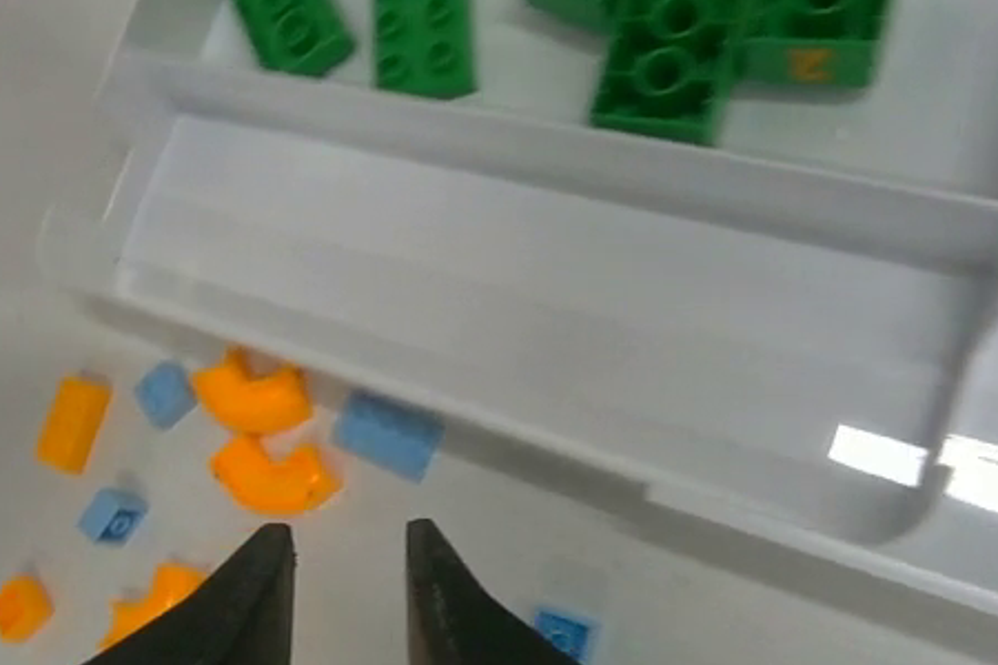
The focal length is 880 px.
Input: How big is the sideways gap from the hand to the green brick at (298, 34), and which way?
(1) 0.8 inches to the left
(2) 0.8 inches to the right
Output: 1
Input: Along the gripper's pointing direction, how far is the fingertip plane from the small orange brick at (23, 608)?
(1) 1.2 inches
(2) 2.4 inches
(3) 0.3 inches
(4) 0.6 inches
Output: 2
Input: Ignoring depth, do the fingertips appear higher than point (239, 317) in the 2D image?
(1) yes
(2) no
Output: 2
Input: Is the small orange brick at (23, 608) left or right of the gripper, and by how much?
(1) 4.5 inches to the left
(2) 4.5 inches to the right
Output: 1
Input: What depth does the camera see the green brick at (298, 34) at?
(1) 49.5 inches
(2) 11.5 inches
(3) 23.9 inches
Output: 2
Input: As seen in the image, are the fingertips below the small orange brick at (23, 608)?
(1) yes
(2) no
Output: 2
